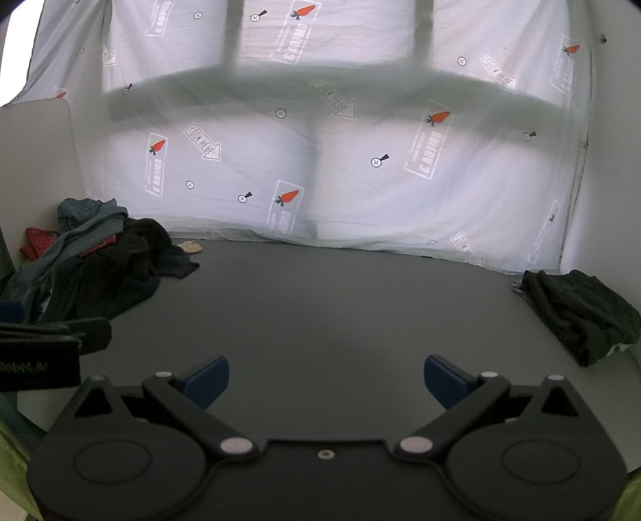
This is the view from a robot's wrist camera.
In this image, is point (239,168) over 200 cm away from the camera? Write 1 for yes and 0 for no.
0
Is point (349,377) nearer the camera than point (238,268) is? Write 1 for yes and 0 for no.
1
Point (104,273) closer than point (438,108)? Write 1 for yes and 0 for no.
1
